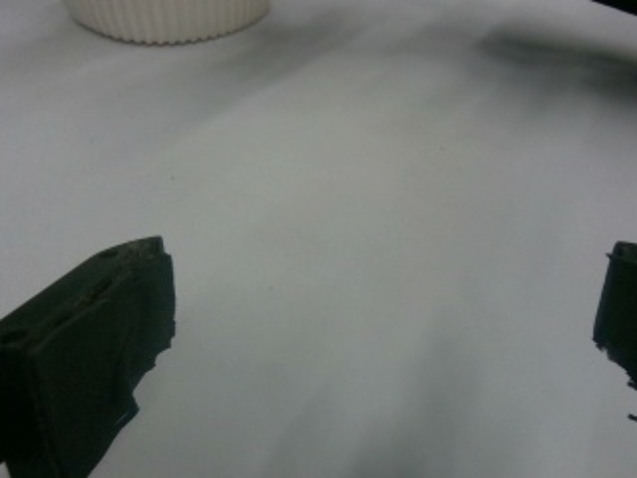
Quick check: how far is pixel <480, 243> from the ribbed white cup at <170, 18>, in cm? 23.6
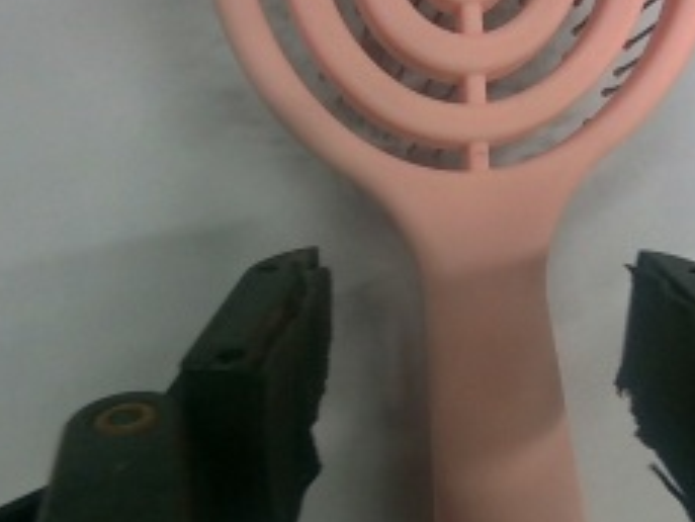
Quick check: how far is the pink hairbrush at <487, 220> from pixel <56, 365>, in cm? 8.2
